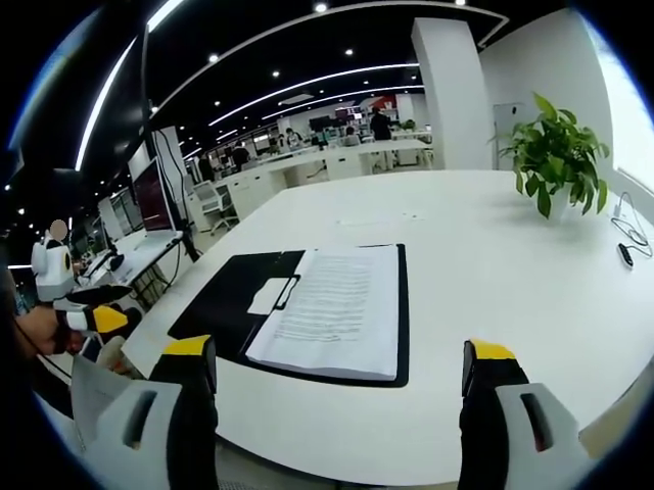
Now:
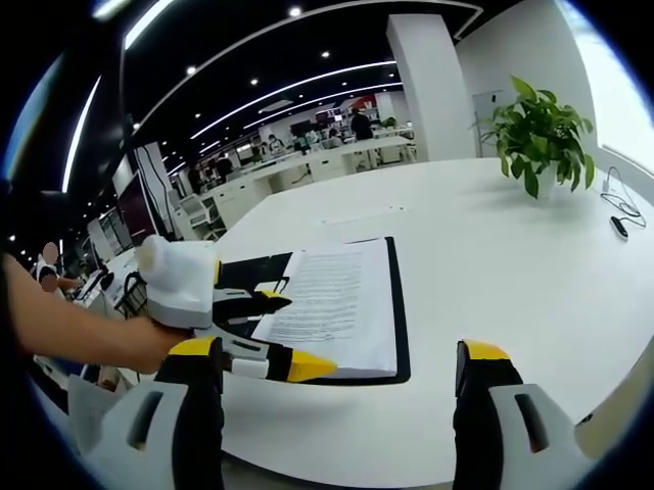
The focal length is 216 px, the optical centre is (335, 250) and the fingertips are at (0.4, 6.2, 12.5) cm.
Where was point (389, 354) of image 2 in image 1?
[391, 359]
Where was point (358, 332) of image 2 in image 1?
[363, 335]
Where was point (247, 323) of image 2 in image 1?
[256, 317]
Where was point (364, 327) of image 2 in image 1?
[369, 331]
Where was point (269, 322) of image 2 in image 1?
[277, 318]
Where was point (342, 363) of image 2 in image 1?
[345, 364]
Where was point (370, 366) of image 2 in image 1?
[371, 369]
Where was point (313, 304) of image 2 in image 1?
[321, 305]
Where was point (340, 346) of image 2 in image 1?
[345, 348]
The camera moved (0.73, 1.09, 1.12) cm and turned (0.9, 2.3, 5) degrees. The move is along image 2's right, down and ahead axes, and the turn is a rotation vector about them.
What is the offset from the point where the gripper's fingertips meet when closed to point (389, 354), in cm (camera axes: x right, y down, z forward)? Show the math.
Match in image 1: (391, 359)
Lens distortion: too large to triangulate
Estimated depth ≈ 22.3 cm
Right of the camera ≈ 6.3 cm
Down from the camera ≈ 12.0 cm
From the fingertips = (right, down, depth) - fingertips = (6.3, 12.0, 22.3) - (0.4, 6.2, 12.5) = (5.9, 5.8, 9.8) cm
Would the fingertips close on that exact spot? no
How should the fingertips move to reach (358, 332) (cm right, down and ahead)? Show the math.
Match in image 1: (363, 335)
Lens distortion: small
Corrected for the turn = (363, 335) rotated by (-0.9, -2.3, -5) degrees = (362, 336)
Shift in x = 362 - 358 = 4 px, too small to triangulate
Estimated depth ≈ 26.4 cm
Right of the camera ≈ 3.0 cm
Down from the camera ≈ 10.5 cm
From the fingertips = (right, down, depth) - fingertips = (3.0, 10.5, 26.4) - (0.4, 6.2, 12.5) = (2.6, 4.3, 13.9) cm
Would the fingertips close on that exact spot? no
